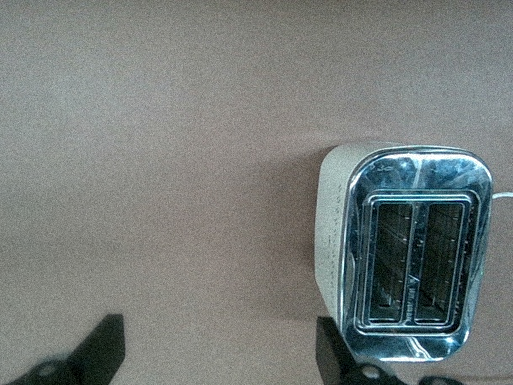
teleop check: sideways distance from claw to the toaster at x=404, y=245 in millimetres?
right: 187 mm
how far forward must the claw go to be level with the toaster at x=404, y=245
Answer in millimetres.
191 mm
